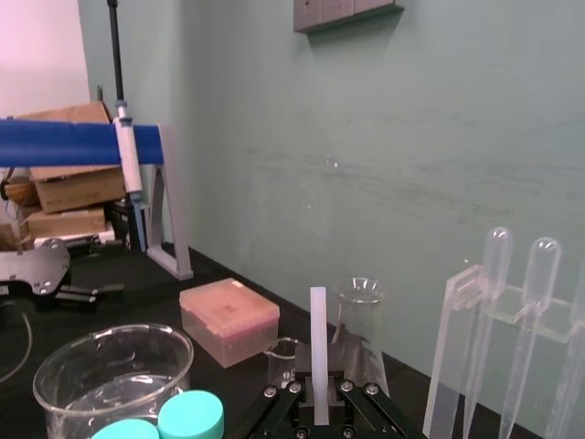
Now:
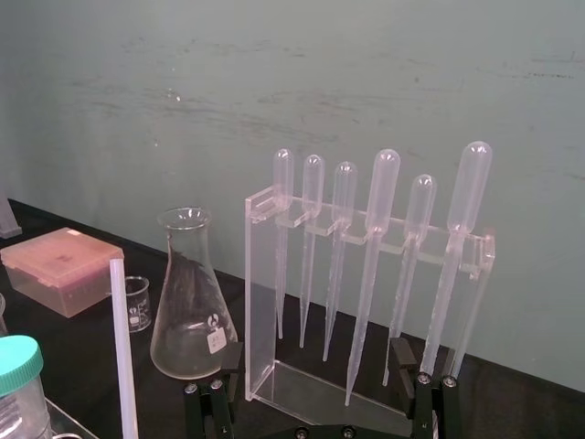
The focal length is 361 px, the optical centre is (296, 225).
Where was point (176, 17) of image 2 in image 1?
[344, 93]
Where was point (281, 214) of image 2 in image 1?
[487, 302]
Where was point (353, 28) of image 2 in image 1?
[540, 94]
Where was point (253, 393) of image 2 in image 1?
out of view
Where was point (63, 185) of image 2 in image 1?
[223, 236]
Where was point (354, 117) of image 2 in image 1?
[535, 189]
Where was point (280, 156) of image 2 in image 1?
[495, 235]
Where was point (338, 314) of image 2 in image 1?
[523, 431]
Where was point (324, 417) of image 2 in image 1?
out of view
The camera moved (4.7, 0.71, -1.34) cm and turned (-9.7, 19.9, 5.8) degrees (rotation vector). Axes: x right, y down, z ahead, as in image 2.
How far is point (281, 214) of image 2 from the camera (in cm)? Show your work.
Match in image 1: (487, 302)
Lens distortion: small
Corrected for the turn = (487, 302) rotated by (9.7, -19.9, -5.8) degrees = (348, 223)
Parallax in x = 348 - 281 = 67 px
Pixels from centre = 348 - 296 = 52 px
Depth = (focal length * move right - pixels from centre * move ahead) / parallax = (361 * 4.7 - 52 * (-1.34)) / 67 = (1696.7 - (-69.68)) / 67 = 1766.38 / 67 = 26.4 cm
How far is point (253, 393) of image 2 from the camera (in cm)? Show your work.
Match in image 1: out of view, so can't triangulate
Depth ≈ 31.8 cm
